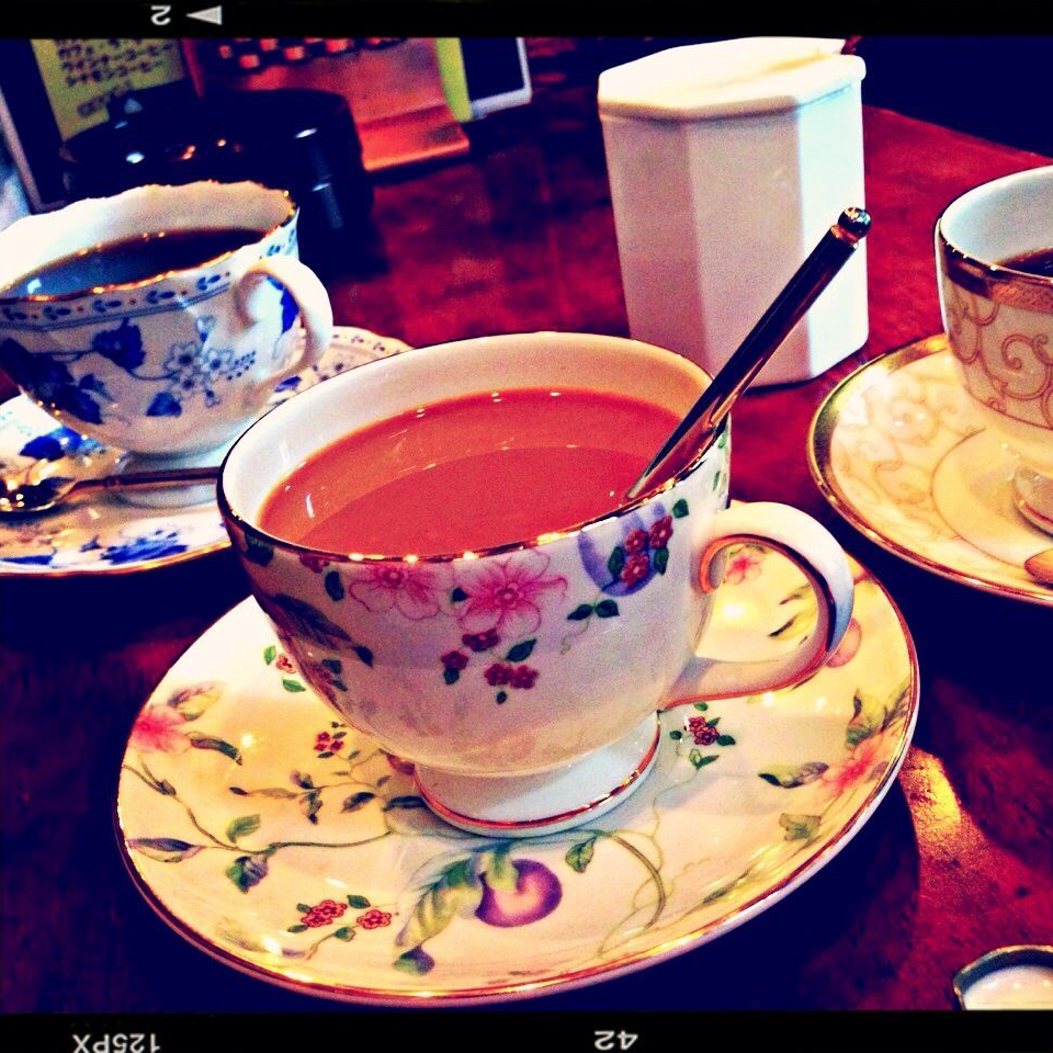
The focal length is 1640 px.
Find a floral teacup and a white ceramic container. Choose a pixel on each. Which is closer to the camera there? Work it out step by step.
Floral teacup: pixel (522, 614), depth ~ 28.7 cm
White ceramic container: pixel (734, 194), depth ~ 43.5 cm
Comparison: 28.7 < 43.5
Answer: floral teacup
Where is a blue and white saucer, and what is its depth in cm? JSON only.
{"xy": [105, 514], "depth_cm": 43.3}
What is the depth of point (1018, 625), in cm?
35.1
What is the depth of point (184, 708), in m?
0.346
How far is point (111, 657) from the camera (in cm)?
37.3
